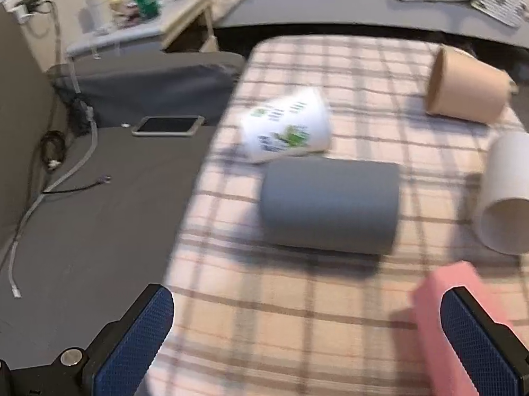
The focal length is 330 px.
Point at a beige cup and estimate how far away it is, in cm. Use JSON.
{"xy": [468, 87], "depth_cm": 32.2}
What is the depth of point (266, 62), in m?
0.487
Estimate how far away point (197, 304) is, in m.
0.236
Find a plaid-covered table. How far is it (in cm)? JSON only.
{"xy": [318, 309], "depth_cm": 23.2}
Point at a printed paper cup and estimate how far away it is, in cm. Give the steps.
Pixel: (289, 129)
Edge pixels: (237, 133), (329, 117)
Size in the image = √((329 − 237)² + (133 − 117)²) = 93 px
Physical size ≈ 8.6 cm
Depth = focal length × physical size ÷ size in the image = 330 × 8.6 ÷ 93 = 30.5 cm
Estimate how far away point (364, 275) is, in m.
0.249
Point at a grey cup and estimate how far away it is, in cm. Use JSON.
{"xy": [329, 204], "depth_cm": 21.9}
